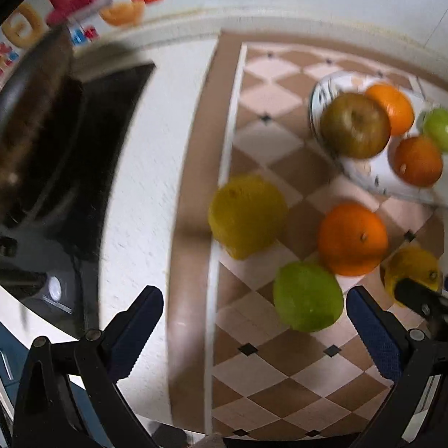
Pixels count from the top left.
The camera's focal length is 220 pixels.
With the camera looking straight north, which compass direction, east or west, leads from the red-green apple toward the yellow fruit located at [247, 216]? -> west
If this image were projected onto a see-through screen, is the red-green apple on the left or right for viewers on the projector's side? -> right
